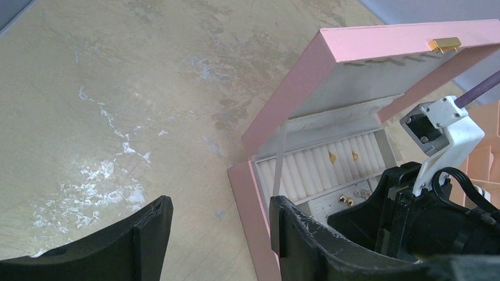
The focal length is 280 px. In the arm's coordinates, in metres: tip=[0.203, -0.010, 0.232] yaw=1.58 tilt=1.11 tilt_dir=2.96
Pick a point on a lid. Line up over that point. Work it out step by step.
Lid: at (373, 67)
Going straight down, the gripper lands at: (169, 214)
Error right in the picture: about 0.148 m
Error up in the picture: about 0.128 m
Picture right, in the arm's axes = (cos(yaw), sin(yaw)) = (cos(1.58), sin(1.58)) = (-0.009, 1.000)
Picture up, in the arm's axes = (-sin(yaw), cos(yaw)) = (-1.000, -0.009)
Move = error right * picture right + error up * picture up = 0.148 * (-0.009, 1.000) + 0.128 * (-1.000, -0.009) = (-0.129, 0.147) m
New position = tip + move = (0.203, -0.010) + (-0.129, 0.147) = (0.074, 0.137) m
Distance to move = sqrt((-0.129)^2 + 0.147^2) = 0.196 m
Lined up already (within 0.02 m)? 0.196 >= 0.02, so no
